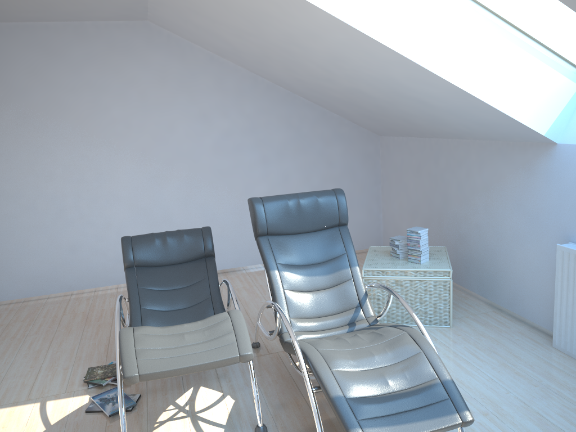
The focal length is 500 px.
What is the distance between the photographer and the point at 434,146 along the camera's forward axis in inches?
204

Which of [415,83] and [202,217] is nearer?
[415,83]

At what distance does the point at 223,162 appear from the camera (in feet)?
19.3

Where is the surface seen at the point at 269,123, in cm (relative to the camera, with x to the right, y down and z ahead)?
(-22, -110, 595)

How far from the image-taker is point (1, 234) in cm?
536

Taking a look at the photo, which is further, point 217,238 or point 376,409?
point 217,238

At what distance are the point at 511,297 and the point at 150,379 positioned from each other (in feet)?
10.6

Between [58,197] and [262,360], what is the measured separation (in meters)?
3.12

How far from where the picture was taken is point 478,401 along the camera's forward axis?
3.12 metres

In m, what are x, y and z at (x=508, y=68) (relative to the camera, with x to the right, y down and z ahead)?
(1.51, -1.01, 3.42)

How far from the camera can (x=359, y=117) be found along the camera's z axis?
5729 millimetres

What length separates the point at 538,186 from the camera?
386cm

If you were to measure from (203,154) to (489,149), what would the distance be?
3.11 meters

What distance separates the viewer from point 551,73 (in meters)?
3.52

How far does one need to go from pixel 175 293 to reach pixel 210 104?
2.67m

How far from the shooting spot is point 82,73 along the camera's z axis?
17.4 feet

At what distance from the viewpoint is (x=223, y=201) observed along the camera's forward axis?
5964 mm

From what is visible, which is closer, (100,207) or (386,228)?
(100,207)

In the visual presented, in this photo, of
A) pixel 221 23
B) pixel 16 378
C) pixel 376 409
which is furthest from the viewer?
pixel 221 23

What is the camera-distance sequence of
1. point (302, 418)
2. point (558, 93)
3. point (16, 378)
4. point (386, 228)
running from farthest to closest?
point (386, 228), point (16, 378), point (558, 93), point (302, 418)

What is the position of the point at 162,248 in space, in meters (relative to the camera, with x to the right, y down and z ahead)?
(-1.02, 0.27, 4.05)

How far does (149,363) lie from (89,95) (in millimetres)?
3844

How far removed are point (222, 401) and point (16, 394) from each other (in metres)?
1.53
